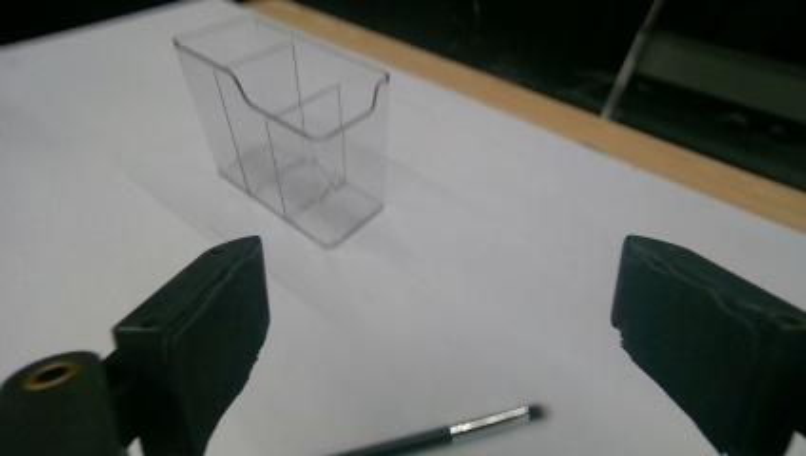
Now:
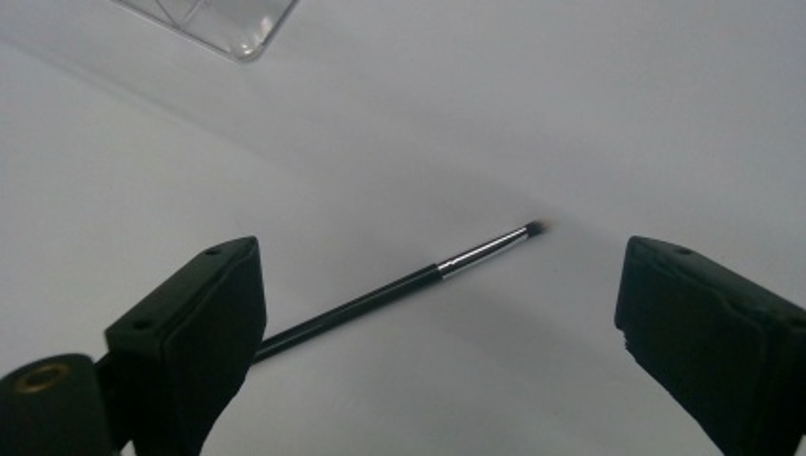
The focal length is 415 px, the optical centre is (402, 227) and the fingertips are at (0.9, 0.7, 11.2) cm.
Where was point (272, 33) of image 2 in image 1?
[351, 233]
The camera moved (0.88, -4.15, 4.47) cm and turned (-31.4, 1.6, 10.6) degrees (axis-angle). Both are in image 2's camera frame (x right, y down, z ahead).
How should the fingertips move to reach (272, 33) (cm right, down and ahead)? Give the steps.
In image 1: (351, 233)
Lens distortion: small
With the camera's turn undone = (351, 233) rotated by (31.4, -1.6, -10.6) degrees = (309, -4)
Disparity in x = 309 - 272 = 37 px
Pixels from centre = 309 - 402 = -93 px
Depth = (focal length × move right - pixels from centre × move ahead) / disparity = (415 × 0.88 - (-93) × 4.47) / 37 = (365.2 - (-415.71)) / 37 = 780.91 / 37 = 21.1 cm
Right of the camera = (x - centre x) × depth / focal length = (272 - 402) × 21.1 / 415 = -6.6 cm
Down from the camera = (y - centre y) × depth / focal length = (33 - 227) × 21.1 / 415 = -9.9 cm
Offset = (right, down, depth) - fingertips = (-6.6, -9.9, 21.1) - (0.9, 0.7, 11.2) = (-7.5, -10.6, 9.9) cm
Would closing now pinch that exact spot? no
